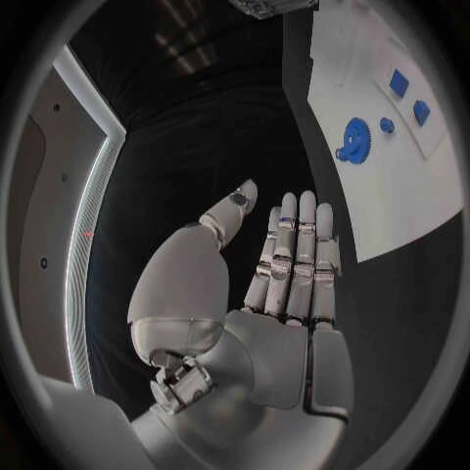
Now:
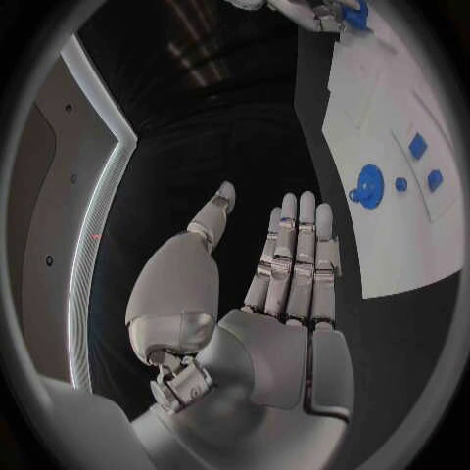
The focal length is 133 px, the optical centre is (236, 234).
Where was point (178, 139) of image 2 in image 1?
[167, 128]
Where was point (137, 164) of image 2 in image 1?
[127, 157]
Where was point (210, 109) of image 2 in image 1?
[198, 95]
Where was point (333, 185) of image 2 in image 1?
[321, 150]
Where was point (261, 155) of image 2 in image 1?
[251, 135]
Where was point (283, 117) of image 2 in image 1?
[272, 98]
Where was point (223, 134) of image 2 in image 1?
[212, 118]
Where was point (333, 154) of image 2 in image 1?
[319, 120]
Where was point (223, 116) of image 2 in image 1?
[212, 101]
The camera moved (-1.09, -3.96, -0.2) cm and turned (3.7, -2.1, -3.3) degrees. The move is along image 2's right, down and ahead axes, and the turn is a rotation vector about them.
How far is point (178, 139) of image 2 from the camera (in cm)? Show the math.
Same point in image 1: (167, 128)
Lens distortion: too large to triangulate
Estimated depth: about 98.9 cm
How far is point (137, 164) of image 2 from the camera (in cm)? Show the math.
Same point in image 1: (127, 157)
Lens distortion: too large to triangulate
Estimated depth: about 108.5 cm
